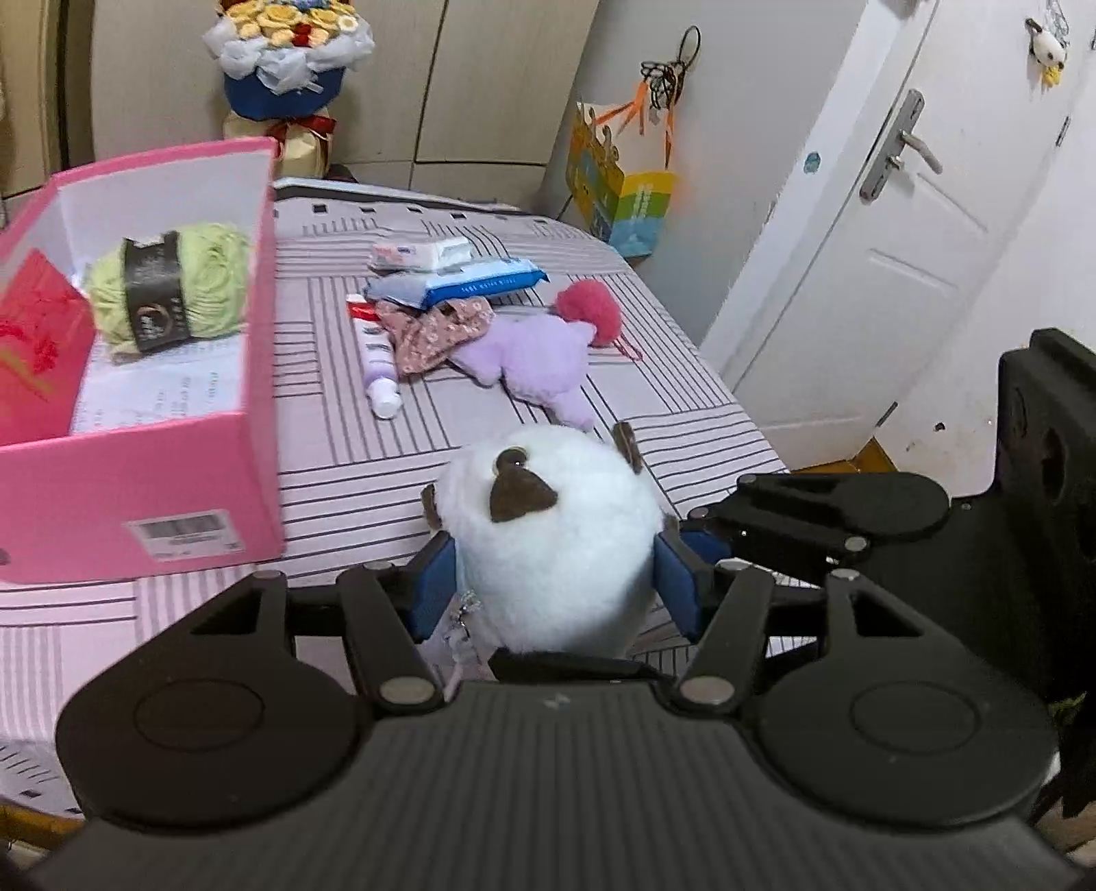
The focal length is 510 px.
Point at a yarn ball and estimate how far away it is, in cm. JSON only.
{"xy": [588, 301], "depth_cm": 41.1}
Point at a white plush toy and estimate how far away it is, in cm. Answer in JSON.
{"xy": [553, 518], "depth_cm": 13.9}
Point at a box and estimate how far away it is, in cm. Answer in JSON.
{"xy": [127, 471], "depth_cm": 13.8}
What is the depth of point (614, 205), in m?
0.807
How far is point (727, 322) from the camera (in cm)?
82.2
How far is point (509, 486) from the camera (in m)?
0.141
